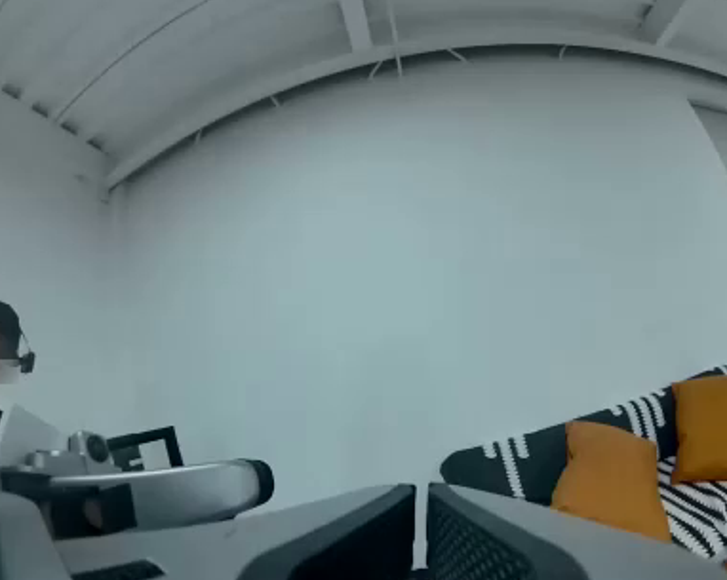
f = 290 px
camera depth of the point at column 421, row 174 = 1.37 metres.
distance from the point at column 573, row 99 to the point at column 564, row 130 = 0.29 metres.
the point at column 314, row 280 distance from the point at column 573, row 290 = 1.17 metres.
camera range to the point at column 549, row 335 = 1.04 metres.
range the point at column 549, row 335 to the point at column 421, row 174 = 0.96 metres.
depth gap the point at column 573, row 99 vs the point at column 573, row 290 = 0.23 metres.
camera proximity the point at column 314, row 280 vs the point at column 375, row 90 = The point at column 314, row 280.
